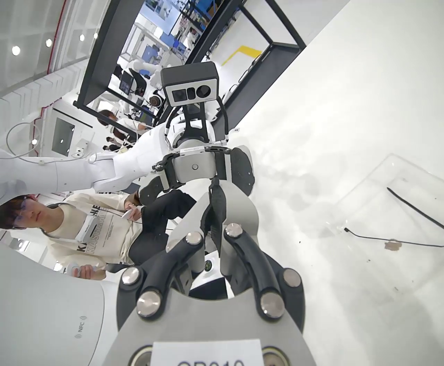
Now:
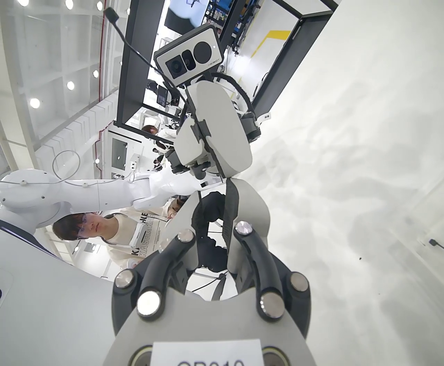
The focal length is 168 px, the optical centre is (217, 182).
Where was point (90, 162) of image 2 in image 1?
[25, 141]
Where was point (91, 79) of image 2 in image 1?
[42, 48]
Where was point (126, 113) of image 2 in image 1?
[89, 95]
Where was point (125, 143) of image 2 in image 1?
[72, 126]
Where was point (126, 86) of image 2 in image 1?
[94, 68]
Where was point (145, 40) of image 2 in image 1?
[123, 26]
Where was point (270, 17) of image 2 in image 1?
[243, 32]
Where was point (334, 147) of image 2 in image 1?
[284, 161]
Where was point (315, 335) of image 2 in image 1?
hidden
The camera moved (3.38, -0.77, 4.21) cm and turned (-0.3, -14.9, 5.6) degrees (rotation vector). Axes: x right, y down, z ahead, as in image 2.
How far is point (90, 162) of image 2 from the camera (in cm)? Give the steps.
Same point in image 1: (25, 141)
Lens distortion: too large to triangulate
Estimated depth: about 351.0 cm
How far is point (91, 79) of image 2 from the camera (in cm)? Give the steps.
Same point in image 1: (42, 48)
Lens distortion: too large to triangulate
Estimated depth: about 333.1 cm
